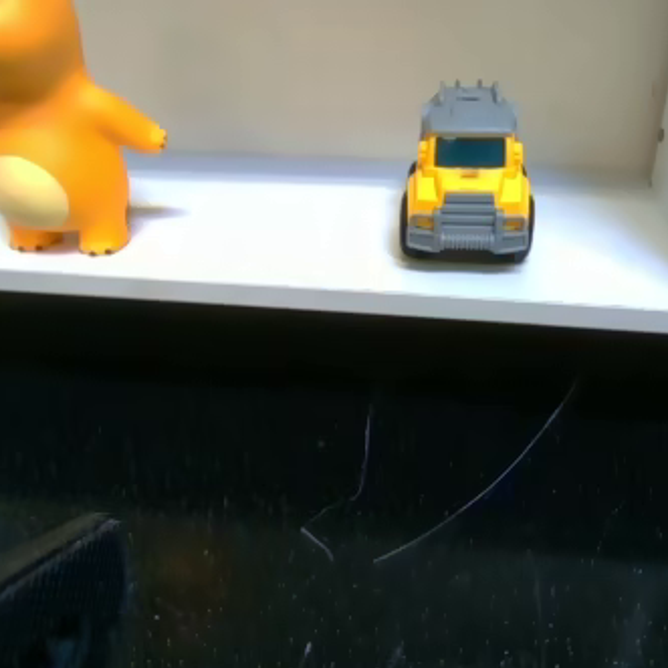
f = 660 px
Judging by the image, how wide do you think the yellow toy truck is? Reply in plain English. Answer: The yellow toy truck: about 0.052 m.
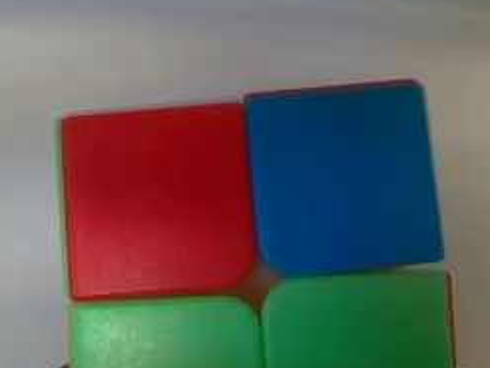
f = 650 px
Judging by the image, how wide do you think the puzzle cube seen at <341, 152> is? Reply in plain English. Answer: The puzzle cube seen at <341, 152>: about 0.023 m.
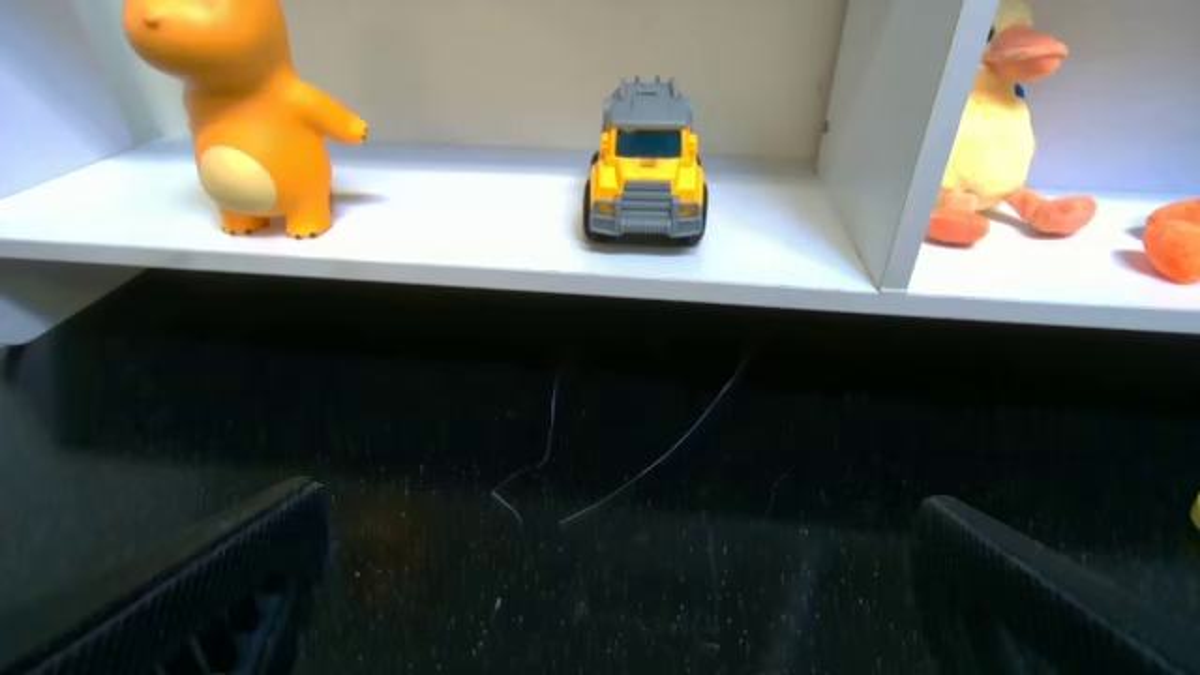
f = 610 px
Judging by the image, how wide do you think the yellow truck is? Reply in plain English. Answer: The yellow truck: about 0.052 m.
